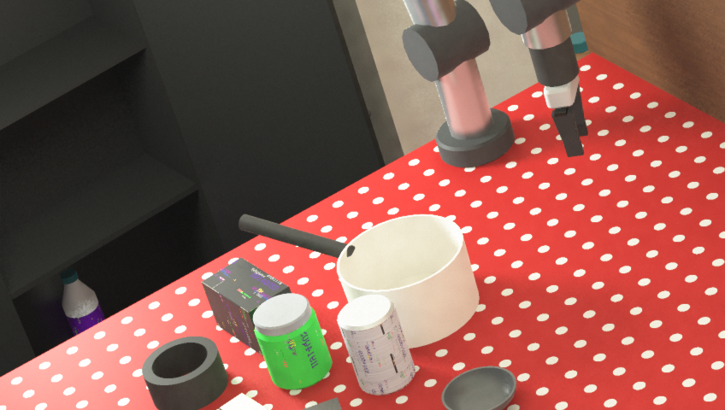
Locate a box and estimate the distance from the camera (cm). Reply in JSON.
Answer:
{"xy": [240, 298], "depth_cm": 340.1}

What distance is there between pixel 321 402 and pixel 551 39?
0.551 metres

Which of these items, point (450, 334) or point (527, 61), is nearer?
point (450, 334)

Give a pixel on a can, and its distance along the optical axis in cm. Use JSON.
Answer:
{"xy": [376, 344], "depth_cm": 321.7}

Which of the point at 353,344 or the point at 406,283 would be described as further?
the point at 406,283

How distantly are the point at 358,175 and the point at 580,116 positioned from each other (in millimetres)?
989

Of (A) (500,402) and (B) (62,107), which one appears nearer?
(A) (500,402)

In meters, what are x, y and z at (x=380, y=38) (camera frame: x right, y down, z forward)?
(0.031, -0.276, 4.290)

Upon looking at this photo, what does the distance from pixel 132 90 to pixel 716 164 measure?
4.708ft

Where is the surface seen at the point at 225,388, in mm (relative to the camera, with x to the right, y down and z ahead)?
(-179, 239, 3371)

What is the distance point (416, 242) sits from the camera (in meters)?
3.438

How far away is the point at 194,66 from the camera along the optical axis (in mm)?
4413

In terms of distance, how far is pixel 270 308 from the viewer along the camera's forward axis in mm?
3310

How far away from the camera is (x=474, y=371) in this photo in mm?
3213

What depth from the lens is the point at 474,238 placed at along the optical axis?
3.509 meters

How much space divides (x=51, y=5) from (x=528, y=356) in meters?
1.580

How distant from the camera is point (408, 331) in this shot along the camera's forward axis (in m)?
3.318

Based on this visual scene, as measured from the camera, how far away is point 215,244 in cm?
466.9

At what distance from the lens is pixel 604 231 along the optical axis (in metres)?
3.438
